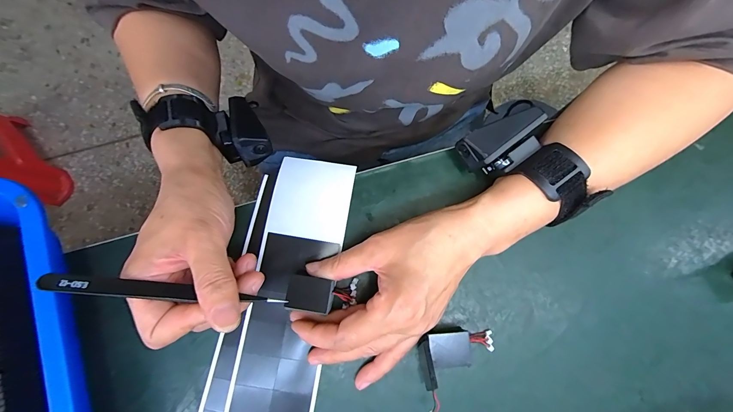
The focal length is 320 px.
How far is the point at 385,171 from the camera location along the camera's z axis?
0.929ft

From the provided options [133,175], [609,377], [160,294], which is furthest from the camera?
[133,175]

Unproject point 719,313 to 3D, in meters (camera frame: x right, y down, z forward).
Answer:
(0.288, 0.088, 0.263)

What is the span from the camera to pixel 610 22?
0.766 feet

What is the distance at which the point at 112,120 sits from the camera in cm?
104.4

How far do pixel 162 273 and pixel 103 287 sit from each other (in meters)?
0.029

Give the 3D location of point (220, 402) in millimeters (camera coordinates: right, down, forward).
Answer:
(-111, 150, 245)

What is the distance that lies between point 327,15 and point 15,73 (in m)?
1.487

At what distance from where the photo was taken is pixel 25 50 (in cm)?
109.6

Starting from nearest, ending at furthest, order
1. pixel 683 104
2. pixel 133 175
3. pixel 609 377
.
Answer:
pixel 683 104 < pixel 609 377 < pixel 133 175

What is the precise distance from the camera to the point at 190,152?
0.236 meters

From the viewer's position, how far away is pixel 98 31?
1.113 m

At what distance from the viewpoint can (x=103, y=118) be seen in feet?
3.512

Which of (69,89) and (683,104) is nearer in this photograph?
(683,104)

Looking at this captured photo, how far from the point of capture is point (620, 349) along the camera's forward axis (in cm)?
25.6

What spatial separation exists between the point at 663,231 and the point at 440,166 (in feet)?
0.646

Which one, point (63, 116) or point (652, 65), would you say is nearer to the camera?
point (652, 65)

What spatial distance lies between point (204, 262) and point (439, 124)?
34.1 cm

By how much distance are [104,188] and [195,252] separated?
1081mm

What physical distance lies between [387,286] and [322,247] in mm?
81

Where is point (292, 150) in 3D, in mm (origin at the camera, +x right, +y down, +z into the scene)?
(-97, -73, 423)

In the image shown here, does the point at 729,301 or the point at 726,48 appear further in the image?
the point at 729,301

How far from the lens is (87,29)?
1117mm
